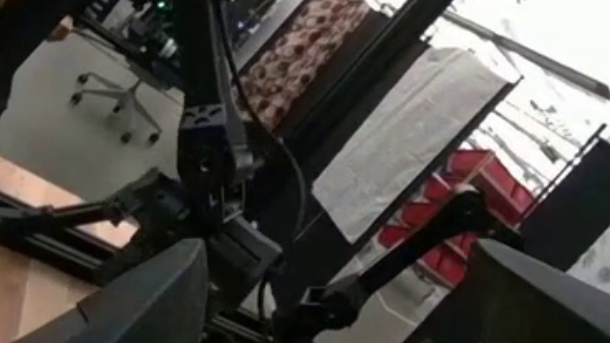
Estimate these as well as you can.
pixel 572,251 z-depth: 5.8 feet
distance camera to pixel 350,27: 13.3 feet
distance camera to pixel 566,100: 13.4 feet
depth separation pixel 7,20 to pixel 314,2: 13.0 feet
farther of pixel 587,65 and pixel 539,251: pixel 587,65
